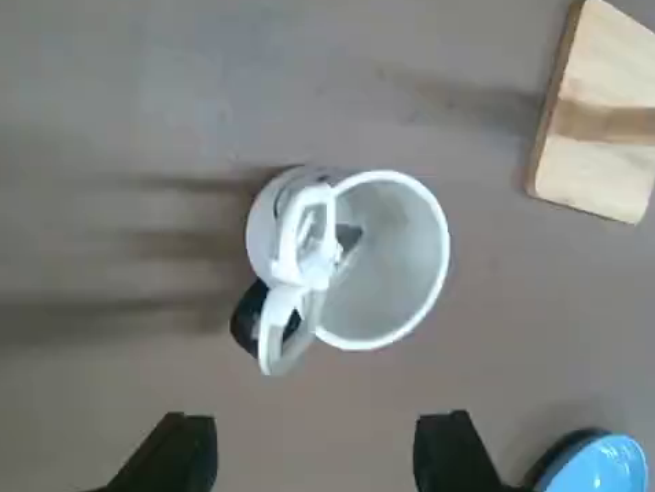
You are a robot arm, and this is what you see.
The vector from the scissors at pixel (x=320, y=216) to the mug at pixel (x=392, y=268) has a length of 91 mm.
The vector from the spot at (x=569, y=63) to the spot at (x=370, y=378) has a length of 289 mm.
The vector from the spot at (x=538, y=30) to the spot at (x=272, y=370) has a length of 343 mm.
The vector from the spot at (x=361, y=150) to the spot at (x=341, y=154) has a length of 16 mm.
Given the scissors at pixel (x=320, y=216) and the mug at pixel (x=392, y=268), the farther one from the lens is the mug.
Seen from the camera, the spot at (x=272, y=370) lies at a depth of 207 mm.
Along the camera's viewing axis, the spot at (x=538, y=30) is 402 mm out.
